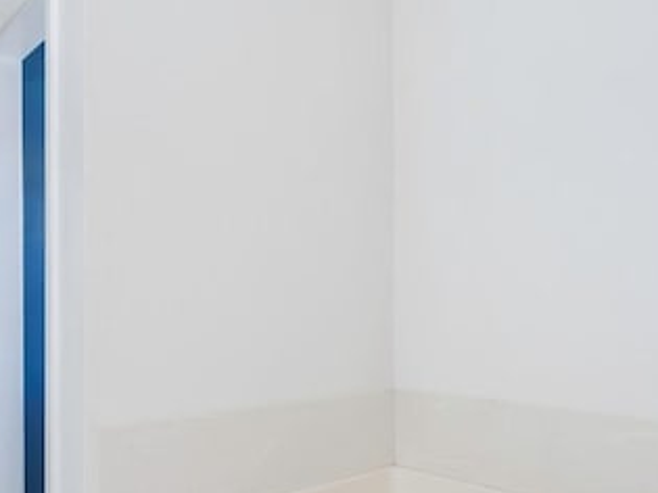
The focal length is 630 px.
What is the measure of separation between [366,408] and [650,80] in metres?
1.20

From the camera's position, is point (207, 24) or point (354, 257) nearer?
point (207, 24)

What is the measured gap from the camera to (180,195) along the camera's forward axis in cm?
158

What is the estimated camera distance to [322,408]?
6.07 feet

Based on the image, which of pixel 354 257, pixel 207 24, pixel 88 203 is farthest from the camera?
pixel 354 257

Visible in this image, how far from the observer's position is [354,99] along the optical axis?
204 cm

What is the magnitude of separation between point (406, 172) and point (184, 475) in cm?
117

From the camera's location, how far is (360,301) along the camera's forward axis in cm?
199

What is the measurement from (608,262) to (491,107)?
58 cm

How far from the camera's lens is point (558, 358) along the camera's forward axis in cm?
167

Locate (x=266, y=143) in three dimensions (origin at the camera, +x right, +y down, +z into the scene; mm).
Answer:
(-173, -279, 1779)

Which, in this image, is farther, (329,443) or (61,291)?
(329,443)

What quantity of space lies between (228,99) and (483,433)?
1187mm

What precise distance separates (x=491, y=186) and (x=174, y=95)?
0.92 m

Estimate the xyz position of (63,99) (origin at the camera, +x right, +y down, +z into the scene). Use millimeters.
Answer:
(-621, -338, 1523)

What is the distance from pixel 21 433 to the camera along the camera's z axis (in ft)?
7.14

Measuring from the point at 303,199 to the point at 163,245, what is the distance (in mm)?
476

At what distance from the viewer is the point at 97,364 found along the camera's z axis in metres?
1.41

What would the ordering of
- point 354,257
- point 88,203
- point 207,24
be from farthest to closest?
point 354,257 > point 207,24 > point 88,203

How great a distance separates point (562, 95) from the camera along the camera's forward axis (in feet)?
5.66

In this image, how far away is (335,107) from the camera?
1.98 m

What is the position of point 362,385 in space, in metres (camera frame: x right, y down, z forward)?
(0.11, 0.45, 1.97)
